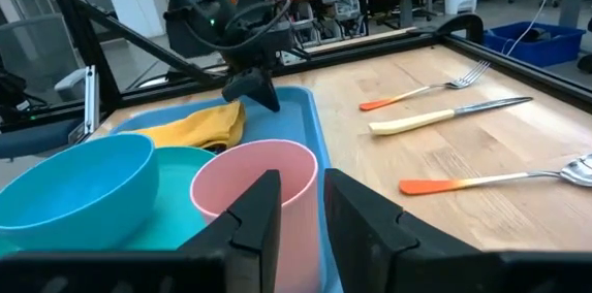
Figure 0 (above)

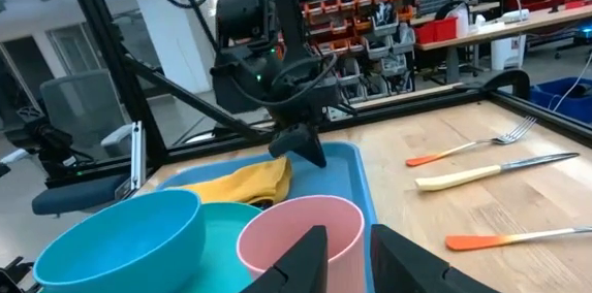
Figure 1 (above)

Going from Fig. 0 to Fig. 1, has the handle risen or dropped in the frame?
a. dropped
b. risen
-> a.
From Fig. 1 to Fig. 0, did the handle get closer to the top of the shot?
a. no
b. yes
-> b.
